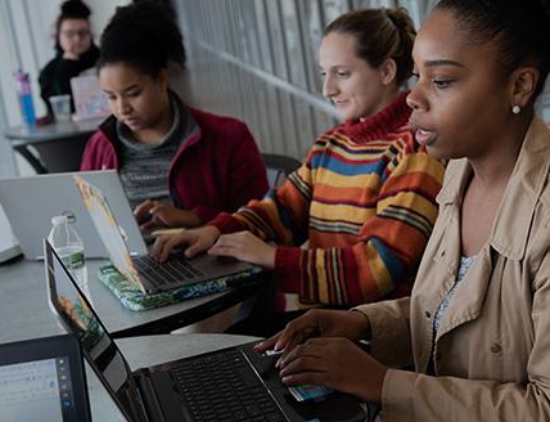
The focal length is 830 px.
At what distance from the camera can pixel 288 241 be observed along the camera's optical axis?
2181mm

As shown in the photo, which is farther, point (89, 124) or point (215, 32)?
point (215, 32)

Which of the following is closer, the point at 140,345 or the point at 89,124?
the point at 140,345

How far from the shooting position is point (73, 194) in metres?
1.91

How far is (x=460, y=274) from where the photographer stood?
50.9 inches

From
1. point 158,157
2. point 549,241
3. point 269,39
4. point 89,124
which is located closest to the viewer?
point 549,241

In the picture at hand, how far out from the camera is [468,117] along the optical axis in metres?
1.19

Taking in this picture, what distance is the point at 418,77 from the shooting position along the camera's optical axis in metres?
1.26

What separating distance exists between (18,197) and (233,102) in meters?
9.33

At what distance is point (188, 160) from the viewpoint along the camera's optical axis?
2.49 metres

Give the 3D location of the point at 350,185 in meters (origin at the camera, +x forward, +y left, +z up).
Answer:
(1.97, -0.18, 0.06)

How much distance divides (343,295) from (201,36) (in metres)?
23.7

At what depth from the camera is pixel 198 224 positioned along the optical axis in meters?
2.34

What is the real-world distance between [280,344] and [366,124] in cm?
81

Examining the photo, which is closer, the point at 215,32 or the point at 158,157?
the point at 158,157

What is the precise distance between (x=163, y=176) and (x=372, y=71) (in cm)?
80

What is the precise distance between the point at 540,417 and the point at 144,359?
655 mm

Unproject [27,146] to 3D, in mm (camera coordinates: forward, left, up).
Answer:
(4252, 1246, 328)

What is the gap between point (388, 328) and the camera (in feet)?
4.70

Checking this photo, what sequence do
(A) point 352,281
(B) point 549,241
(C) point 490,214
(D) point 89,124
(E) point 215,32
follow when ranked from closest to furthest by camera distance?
(B) point 549,241
(C) point 490,214
(A) point 352,281
(D) point 89,124
(E) point 215,32

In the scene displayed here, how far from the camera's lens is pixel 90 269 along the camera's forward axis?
1.94m

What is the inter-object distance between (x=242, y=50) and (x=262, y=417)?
45.8 feet

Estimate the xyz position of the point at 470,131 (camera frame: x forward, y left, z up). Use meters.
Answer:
(1.21, -0.29, 0.12)
